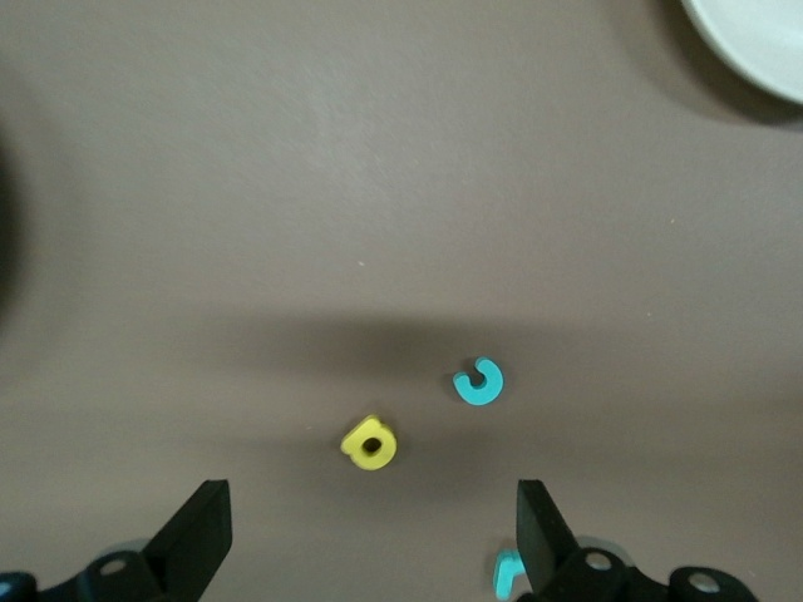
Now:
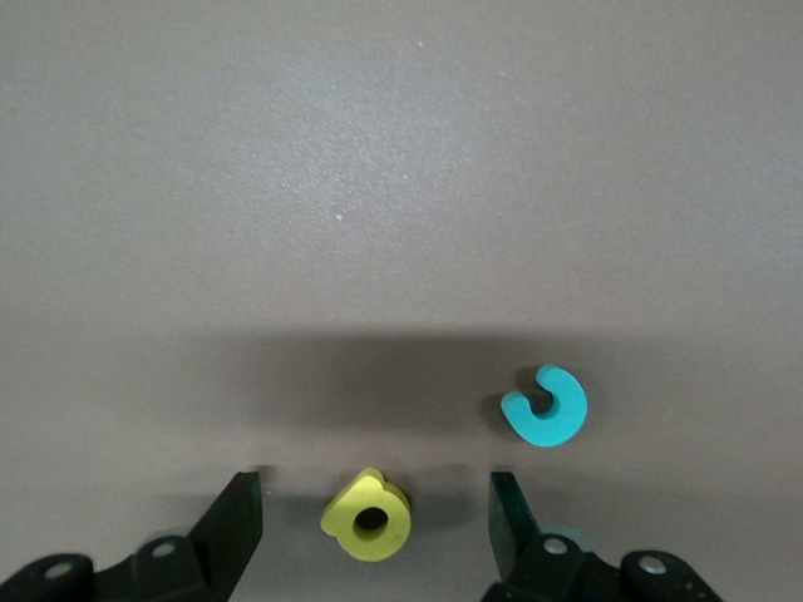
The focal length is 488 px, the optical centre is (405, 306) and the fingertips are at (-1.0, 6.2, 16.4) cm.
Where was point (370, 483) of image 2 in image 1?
[372, 423]
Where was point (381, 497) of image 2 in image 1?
[378, 432]
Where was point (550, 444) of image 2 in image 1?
[480, 404]
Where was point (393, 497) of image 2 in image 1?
[386, 432]
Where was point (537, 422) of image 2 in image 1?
[473, 390]
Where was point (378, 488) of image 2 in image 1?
[377, 426]
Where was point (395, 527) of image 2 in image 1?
[386, 449]
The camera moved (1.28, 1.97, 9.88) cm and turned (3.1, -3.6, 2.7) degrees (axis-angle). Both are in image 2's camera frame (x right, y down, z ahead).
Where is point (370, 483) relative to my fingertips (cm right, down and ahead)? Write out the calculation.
Match in image 1: (372, 423)
Lens distortion: small
With the camera's turn undone = (372, 423) rotated by (-3.1, 3.6, -2.7) degrees = (409, 452)
Disparity in x = 409 - 370 = 39 px
Pixels from centre = 409 - 405 = 4 px
Depth = (focal length * move right - pixels from centre * move ahead) / disparity = (488 * 1.28 - 4 * 9.88) / 39 = (624.64 - 39.52) / 39 = 585.12 / 39 = 15.0 cm
Right of the camera = (x - centre x) * depth / focal length = (370 - 405) * 15.0 / 488 = -1.1 cm
Down from the camera = (y - centre y) * depth / focal length = (483 - 306) * 15.0 / 488 = 5.4 cm
Offset = (right, down, depth) - fingertips = (-1.1, 5.4, 15.0) - (-1.0, 6.2, 16.4) = (-0.1, -0.8, -1.4) cm
Between the fingers? yes
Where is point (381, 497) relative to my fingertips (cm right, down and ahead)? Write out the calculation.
Match in image 1: (378, 432)
Lens distortion: small
With the camera's turn undone = (378, 432) rotated by (-3.1, 3.6, -2.7) degrees = (415, 461)
Disparity in y = 461 - 497 = -36 px
Pixels from centre = 461 - 306 = 155 px
Depth = (focal length * move down - pixels from centre * move ahead) / disparity = (488 * 1.97 - 155 * 9.88) / (-36) = (961.36 - 1531.4) / (-36) = -570.04 / (-36) = 15.8 cm
Right of the camera = (x - centre x) * depth / focal length = (381 - 405) * 15.8 / 488 = -0.8 cm
Down from the camera = (y - centre y) * depth / focal length = (497 - 306) * 15.8 / 488 = 6.2 cm
Offset = (right, down, depth) - fingertips = (-0.8, 6.2, 15.8) - (-1.0, 6.2, 16.4) = (0.2, 0.0, -0.6) cm
Between the fingers? yes
